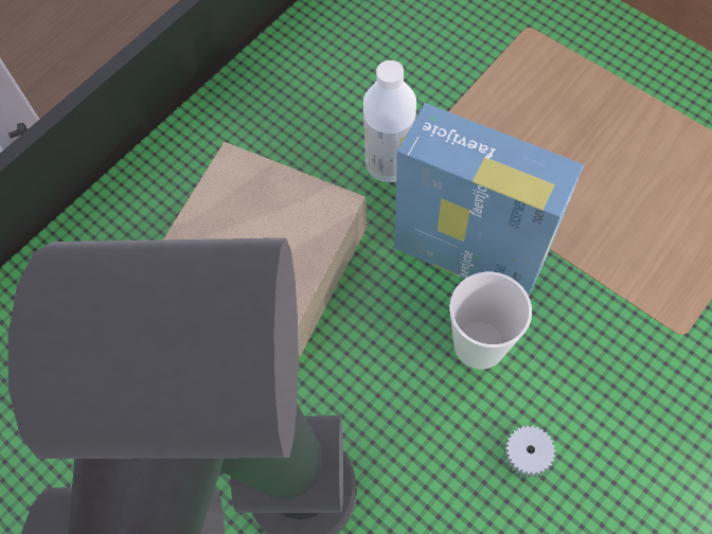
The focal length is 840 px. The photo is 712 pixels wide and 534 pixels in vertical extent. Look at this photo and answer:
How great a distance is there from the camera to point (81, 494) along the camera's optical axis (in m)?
0.379

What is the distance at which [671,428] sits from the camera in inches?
36.56

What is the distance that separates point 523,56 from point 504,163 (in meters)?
0.383

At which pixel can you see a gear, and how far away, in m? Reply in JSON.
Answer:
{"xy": [533, 444], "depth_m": 0.905}

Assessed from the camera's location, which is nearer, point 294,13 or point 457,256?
point 457,256

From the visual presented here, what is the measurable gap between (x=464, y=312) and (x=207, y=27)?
510 millimetres

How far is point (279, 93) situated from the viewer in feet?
3.725

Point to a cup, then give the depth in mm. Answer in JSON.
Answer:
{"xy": [487, 318], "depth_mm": 972}

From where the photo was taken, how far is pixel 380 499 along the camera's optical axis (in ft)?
2.971

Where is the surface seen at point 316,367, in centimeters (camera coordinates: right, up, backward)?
(-4.6, -11.6, -97.1)

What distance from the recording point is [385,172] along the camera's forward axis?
1.050 m

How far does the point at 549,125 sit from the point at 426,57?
0.194 m

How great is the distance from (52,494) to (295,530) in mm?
429

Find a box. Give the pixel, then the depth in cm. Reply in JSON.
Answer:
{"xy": [478, 197], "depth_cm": 83.5}

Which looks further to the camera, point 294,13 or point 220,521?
point 294,13

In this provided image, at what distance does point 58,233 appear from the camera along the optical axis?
105.5 centimetres

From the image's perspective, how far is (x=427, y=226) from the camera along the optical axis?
3.081ft

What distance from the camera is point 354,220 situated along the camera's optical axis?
968 millimetres

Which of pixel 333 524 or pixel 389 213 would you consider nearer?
pixel 333 524

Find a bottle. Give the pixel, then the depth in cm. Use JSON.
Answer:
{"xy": [387, 120], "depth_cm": 95.1}

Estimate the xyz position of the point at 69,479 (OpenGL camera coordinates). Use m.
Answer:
(-0.319, -0.236, -0.924)
